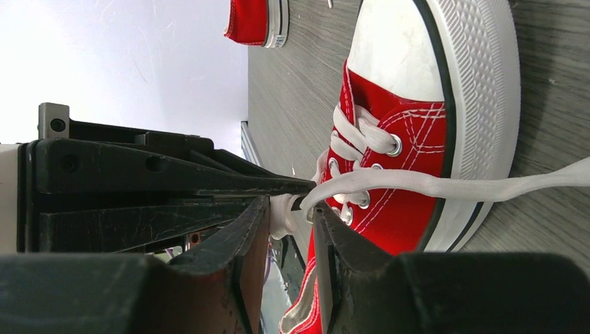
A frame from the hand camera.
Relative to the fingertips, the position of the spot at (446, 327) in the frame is lower.
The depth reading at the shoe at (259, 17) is 338 millimetres.
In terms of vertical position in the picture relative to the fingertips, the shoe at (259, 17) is further up.
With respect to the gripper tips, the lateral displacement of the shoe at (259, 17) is 40 millimetres left.
